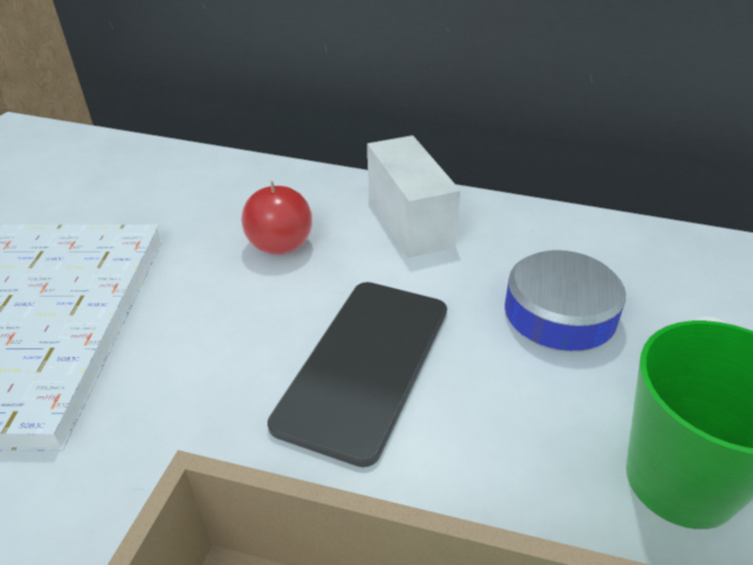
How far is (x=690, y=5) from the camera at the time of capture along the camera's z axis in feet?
1.965

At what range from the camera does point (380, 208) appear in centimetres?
59.4

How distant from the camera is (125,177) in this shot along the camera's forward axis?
66.1 centimetres

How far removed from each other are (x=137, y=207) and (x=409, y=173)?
273mm

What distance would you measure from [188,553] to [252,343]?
0.177 metres

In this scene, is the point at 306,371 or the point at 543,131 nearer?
the point at 306,371

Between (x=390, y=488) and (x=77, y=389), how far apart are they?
218 mm

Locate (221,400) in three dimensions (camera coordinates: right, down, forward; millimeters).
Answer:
(-105, 80, 428)

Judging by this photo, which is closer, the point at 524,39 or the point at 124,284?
the point at 124,284

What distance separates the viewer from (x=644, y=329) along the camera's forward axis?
0.476 m

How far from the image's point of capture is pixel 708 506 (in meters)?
0.330

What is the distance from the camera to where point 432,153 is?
788 mm

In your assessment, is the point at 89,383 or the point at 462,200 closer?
the point at 89,383

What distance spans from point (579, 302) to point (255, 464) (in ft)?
0.811

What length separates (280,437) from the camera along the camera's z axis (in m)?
0.399

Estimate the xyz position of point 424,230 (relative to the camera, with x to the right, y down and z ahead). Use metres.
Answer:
(0.041, -0.044, 0.535)

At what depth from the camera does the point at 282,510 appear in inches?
11.82
